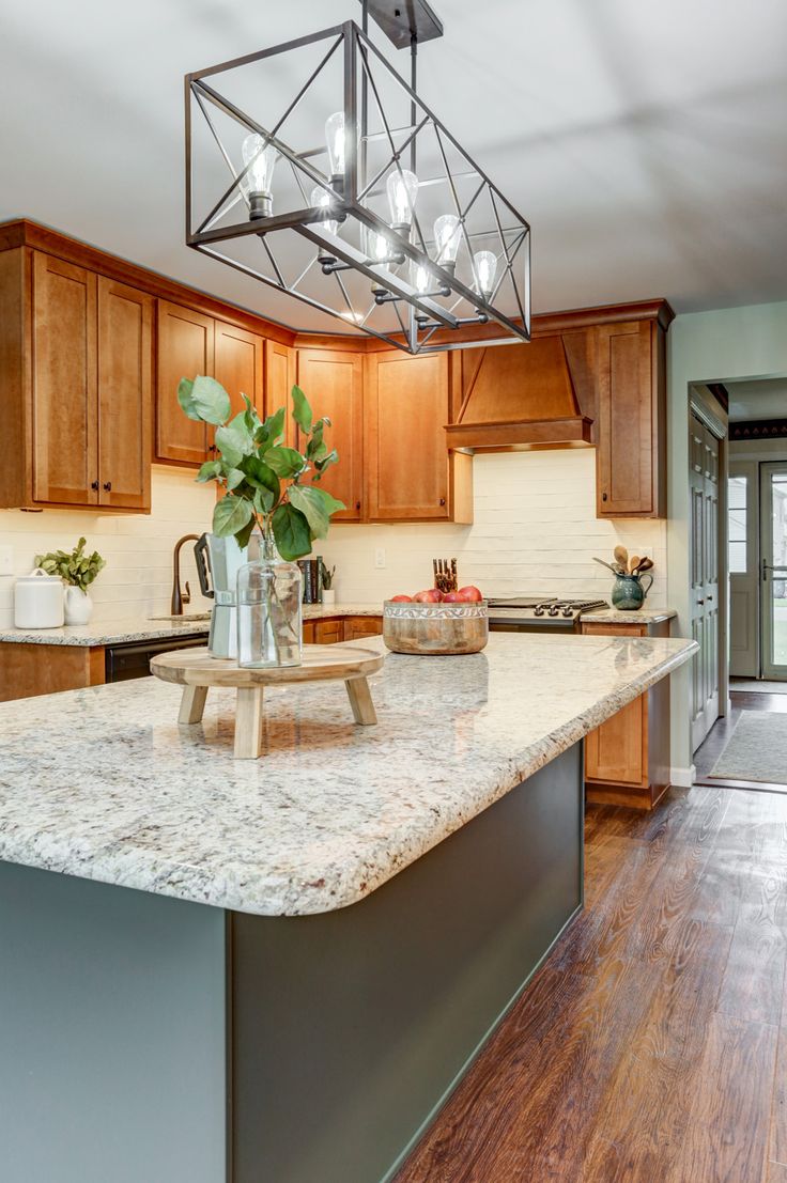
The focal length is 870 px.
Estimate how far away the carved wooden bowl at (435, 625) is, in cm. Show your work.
Edges: (382, 628), (488, 628)
True size: about 28.7 cm
Apparent size = 488 - 382 = 106 px
Distance = focal length * true size / apparent size = 870 * 28.7 / 106 = 235.6 cm
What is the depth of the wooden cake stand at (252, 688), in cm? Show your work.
Edges: (150, 672), (383, 665)
True size: about 35.0 cm
Apparent size = sqrt((383 - 150)^2 + (672 - 665)^2) = 233 px
Distance = focal length * true size / apparent size = 870 * 35.0 / 233 = 130.7 cm
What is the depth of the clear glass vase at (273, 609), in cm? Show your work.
Edges: (269, 536), (269, 668)
True size: about 19.6 cm
Apparent size = 668 - 536 = 132 px
Distance = focal length * true size / apparent size = 870 * 19.6 / 132 = 129.2 cm
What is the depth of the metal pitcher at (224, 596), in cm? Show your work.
Edges: (225, 537), (226, 659)
True size: about 21.0 cm
Apparent size = sqrt((226 - 225)^2 + (659 - 537)^2) = 122 px
Distance = focal length * true size / apparent size = 870 * 21.0 / 122 = 149.8 cm
